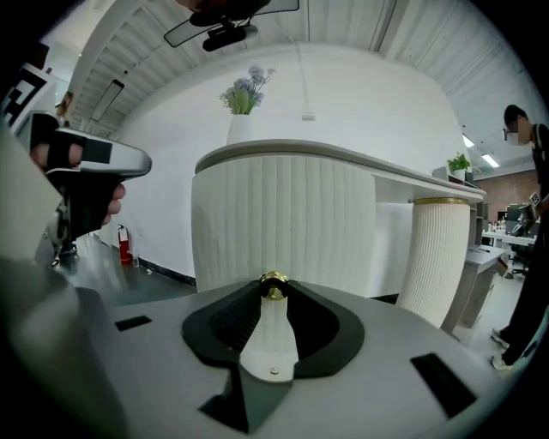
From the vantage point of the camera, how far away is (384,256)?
676 mm

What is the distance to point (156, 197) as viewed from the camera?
0.968 m

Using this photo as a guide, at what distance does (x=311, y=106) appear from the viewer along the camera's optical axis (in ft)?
2.410

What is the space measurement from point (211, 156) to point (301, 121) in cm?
81.3

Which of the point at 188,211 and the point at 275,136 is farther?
the point at 188,211

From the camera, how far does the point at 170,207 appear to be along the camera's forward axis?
93.1 cm

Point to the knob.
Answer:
(273,285)

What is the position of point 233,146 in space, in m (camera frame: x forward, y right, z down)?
(0.191, -0.065, -0.116)

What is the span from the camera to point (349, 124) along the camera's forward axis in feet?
2.285

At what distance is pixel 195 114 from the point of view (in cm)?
90.1

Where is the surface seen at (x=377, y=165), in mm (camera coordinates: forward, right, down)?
(200, 199, -101)

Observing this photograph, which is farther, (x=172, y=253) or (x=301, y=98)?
(x=172, y=253)

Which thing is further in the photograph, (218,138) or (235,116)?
(218,138)

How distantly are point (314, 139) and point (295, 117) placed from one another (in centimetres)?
22.0

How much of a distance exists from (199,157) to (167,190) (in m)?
0.425

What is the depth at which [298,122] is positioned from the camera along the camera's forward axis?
0.753 m

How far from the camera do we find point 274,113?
77.9 cm

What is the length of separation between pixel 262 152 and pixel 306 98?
0.982 meters
